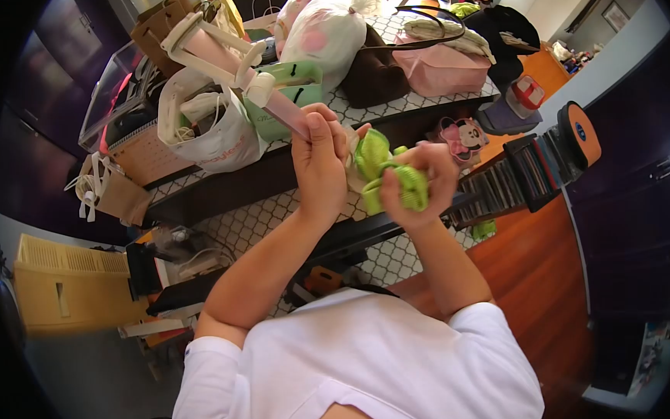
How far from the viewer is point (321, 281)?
0.60 meters

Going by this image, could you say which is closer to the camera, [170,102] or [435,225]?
[435,225]

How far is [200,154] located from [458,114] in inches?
33.72

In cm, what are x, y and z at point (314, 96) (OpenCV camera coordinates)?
(-4.0, -20.7, 40.1)

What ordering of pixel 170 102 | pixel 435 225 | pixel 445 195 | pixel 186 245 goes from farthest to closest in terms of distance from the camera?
pixel 186 245, pixel 170 102, pixel 435 225, pixel 445 195

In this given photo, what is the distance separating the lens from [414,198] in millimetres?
218

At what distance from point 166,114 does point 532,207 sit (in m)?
0.82

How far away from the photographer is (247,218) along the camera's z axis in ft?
2.84

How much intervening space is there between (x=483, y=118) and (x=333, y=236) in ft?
2.45

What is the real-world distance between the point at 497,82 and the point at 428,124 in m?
0.45

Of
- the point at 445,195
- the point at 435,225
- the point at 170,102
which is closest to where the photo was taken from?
the point at 445,195

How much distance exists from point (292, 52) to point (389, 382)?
538 millimetres

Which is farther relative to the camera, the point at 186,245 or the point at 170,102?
the point at 186,245

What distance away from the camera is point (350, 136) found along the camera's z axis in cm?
26.4

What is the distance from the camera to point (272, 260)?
0.851 feet

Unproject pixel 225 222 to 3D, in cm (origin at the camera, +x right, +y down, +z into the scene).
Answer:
(-43.0, 5.3, 85.4)

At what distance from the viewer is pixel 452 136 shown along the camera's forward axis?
0.67 m

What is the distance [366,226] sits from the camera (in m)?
0.44

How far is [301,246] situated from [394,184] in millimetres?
124

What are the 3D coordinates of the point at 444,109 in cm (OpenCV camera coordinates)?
(40.3, -37.2, 75.4)

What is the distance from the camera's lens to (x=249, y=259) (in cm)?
26.7

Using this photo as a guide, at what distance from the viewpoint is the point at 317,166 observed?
21.8 centimetres
